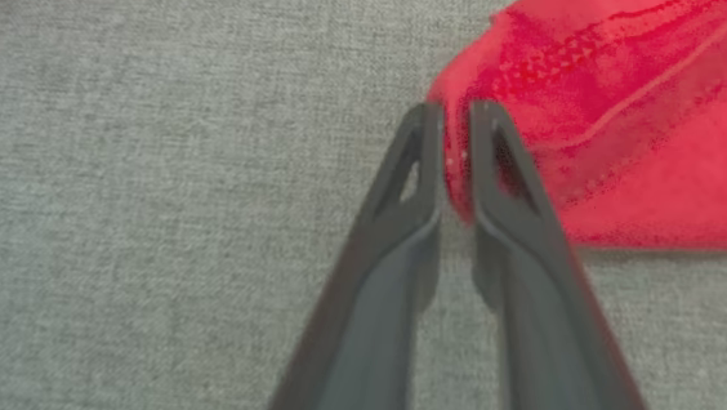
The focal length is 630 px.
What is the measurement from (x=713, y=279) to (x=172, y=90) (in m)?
0.128

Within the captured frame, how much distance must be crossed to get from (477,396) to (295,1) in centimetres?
9.8

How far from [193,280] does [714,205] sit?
113mm

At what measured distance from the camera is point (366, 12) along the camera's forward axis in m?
0.149

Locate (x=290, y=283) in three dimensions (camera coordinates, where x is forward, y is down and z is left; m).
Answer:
(0.140, 0.016, 0.015)

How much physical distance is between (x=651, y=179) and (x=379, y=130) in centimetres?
6.2

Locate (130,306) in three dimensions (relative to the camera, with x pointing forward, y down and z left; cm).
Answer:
(14.2, 2.0, 4.7)

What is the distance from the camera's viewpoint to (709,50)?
131 mm

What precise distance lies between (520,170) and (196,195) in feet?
0.263

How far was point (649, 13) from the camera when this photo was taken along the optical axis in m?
0.130

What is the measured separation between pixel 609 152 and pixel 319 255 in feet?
0.217

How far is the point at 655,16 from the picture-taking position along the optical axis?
13.0 cm

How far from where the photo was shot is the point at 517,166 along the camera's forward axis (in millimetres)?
90

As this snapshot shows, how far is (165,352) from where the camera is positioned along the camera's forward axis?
14.0 cm

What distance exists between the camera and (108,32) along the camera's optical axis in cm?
15.3

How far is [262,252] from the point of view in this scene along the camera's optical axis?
5.56 inches

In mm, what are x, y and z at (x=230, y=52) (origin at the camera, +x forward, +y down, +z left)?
(150, -36, 31)

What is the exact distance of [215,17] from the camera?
0.498 ft
